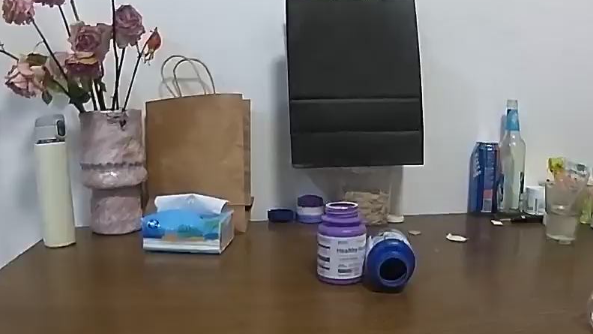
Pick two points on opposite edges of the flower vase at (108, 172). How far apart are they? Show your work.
Physical size ≈ 12.6 cm
Opposite edges: (80, 173), (146, 171)
Size in pixels = √((146 - 80)² + (173 - 171)²) = 66 px
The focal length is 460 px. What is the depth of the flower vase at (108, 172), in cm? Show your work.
Distance = focal length × physical size / size in pixels = 460 × 12.6 / 66 = 87.8 cm
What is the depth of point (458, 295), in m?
0.526
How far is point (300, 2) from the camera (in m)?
0.785
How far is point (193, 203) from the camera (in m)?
0.761
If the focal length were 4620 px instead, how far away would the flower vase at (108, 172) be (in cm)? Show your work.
Distance = focal length × physical size / size in pixels = 4620 × 12.6 / 66 = 882.0 cm
